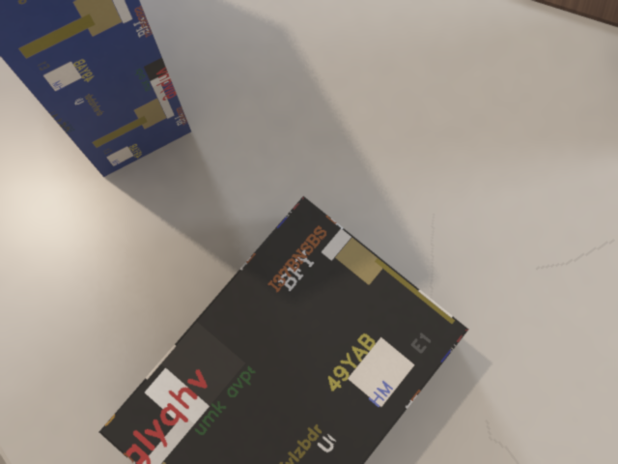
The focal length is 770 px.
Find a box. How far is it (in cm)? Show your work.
Pixel: (291, 359)
Opposite edges: (203, 311), (369, 455)
Span in the image = sqrt((369 - 203)^2 + (455 - 311)^2) = 220 px
Actual span ≈ 6.2 cm
Depth = focal length * actual span / span in the image = 770 * 6.2 / 220 = 21.7 cm
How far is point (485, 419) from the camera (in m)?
0.242
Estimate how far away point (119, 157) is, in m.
0.250
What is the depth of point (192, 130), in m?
0.263
